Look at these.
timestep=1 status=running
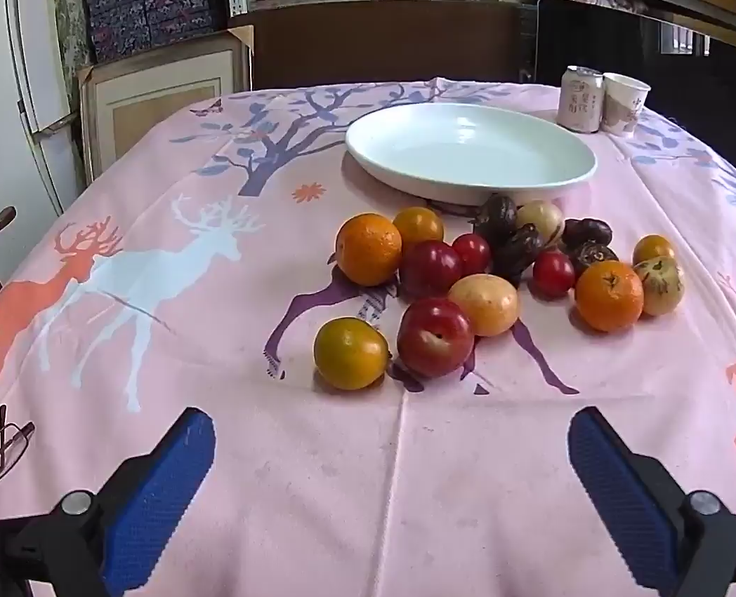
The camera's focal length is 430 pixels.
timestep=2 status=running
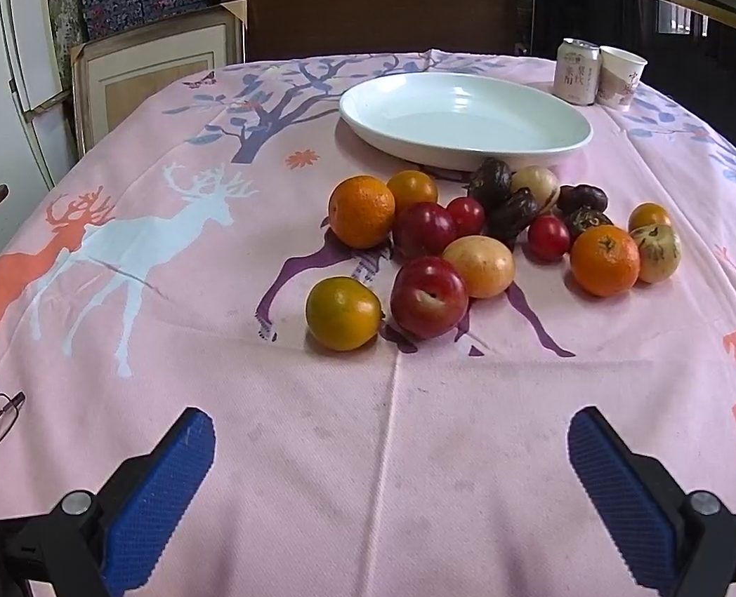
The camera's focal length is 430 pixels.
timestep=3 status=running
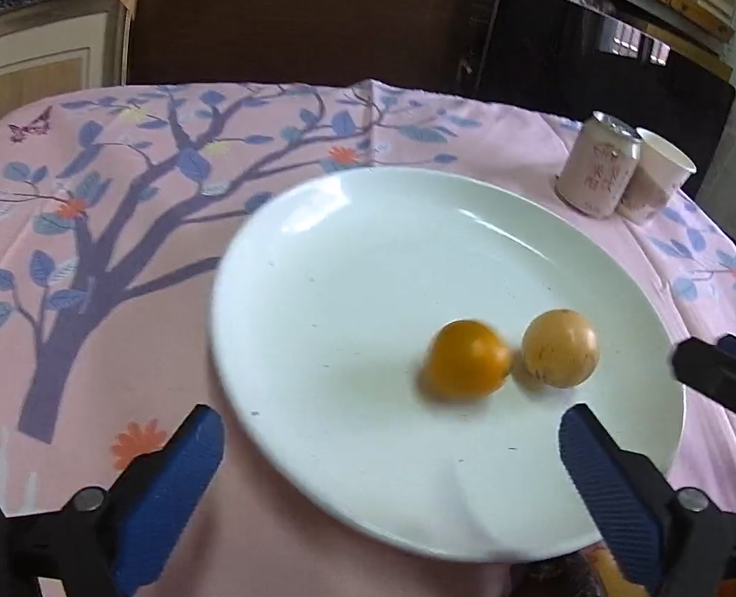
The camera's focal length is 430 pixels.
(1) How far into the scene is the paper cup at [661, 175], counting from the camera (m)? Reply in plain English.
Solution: About 0.334 meters.
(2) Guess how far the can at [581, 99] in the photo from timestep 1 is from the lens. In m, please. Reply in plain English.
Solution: It's roughly 0.499 meters from the lens.
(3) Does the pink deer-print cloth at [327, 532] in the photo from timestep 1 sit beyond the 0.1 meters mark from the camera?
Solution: yep
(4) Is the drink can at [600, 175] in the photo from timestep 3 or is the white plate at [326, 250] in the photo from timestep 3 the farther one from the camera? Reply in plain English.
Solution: That would be the drink can.
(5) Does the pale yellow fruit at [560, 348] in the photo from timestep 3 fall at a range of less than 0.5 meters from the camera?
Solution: yep
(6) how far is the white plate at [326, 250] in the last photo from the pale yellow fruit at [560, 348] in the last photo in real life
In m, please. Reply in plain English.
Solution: About 0.141 meters, straight-line.
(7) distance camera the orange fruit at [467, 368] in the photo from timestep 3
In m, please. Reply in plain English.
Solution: 0.178 meters or so.
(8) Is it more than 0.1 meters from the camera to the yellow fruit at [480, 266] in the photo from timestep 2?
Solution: yep
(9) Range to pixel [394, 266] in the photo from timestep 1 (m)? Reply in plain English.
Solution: 0.274 meters, roughly.
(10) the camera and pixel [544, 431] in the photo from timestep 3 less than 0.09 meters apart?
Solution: nope
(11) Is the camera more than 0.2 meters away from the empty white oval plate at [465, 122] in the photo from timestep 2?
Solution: yep
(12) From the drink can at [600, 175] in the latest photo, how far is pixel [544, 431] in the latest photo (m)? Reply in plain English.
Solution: Somewhere around 0.265 meters.
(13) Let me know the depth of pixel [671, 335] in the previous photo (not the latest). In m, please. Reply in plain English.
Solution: It's roughly 0.215 meters from the lens.
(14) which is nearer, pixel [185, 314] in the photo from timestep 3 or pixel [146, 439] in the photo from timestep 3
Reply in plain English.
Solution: Pixel [146, 439] in the photo from timestep 3.
